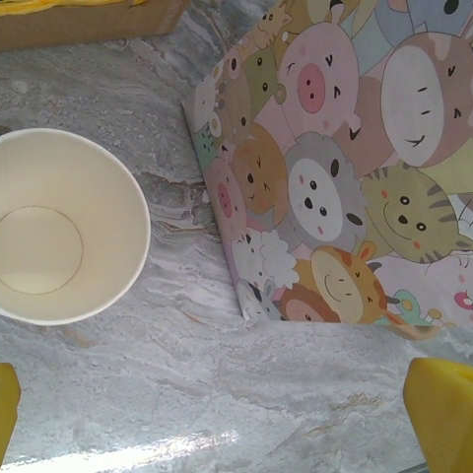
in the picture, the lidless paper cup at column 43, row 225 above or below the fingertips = above
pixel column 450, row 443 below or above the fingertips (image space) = below
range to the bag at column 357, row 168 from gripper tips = 15.2cm
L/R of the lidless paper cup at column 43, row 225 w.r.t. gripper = left
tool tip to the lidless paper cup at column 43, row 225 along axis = 17.5cm
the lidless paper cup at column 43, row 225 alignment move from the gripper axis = left: 11.4cm; down: 3.6cm
